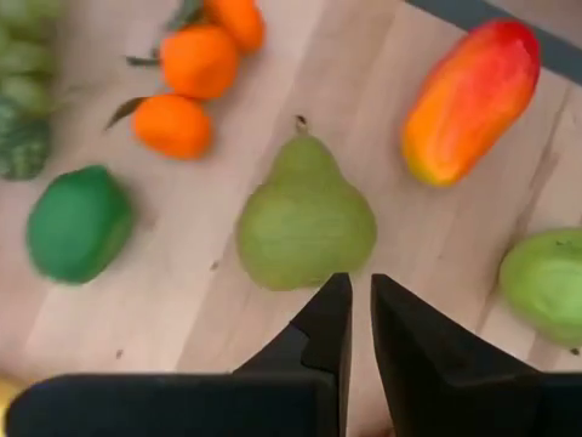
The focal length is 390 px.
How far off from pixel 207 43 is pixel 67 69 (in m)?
0.109

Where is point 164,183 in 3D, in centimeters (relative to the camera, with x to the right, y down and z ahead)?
(-8.3, -2.3, 26.5)

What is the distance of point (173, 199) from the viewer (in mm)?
266

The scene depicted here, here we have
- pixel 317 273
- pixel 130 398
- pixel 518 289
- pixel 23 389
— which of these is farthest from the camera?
pixel 23 389

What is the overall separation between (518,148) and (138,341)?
297 mm

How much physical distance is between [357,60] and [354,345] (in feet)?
0.649

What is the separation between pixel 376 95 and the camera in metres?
0.270

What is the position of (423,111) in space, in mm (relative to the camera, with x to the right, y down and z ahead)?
(78, -63, 225)

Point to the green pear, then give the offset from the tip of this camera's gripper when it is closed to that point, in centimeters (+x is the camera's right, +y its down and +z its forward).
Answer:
(304, 223), offset (-1.2, -1.7, 9.1)

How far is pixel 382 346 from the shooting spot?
0.287 feet

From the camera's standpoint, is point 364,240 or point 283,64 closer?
point 364,240

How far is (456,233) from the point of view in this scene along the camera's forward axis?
0.272 metres

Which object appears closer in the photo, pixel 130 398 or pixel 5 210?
pixel 130 398

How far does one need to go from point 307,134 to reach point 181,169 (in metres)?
0.087

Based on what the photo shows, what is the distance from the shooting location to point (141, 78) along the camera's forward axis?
26.4cm

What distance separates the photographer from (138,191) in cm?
26.5

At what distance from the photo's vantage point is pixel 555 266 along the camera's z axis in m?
0.217

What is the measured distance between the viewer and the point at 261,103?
267 mm
